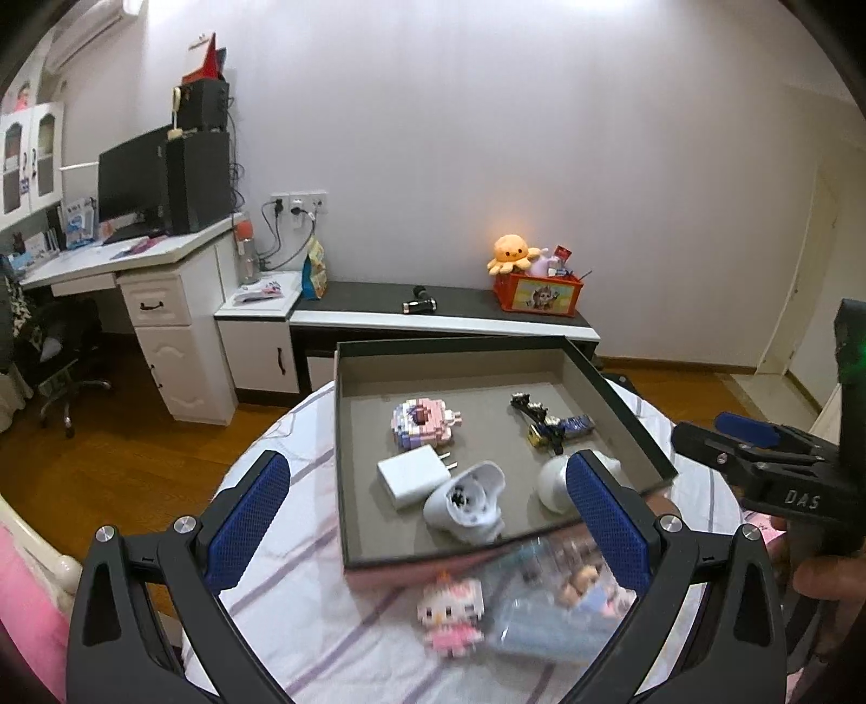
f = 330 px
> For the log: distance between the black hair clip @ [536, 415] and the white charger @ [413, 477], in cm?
approx. 14.4 centimetres
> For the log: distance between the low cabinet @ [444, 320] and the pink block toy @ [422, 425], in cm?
approx. 89.5 centimetres
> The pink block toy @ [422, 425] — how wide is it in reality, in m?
approx. 0.066 metres
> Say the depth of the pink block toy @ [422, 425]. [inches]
approx. 11.6 inches
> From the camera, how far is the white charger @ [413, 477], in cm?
approx. 25.1 centimetres
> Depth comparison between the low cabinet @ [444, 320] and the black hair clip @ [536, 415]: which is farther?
the low cabinet
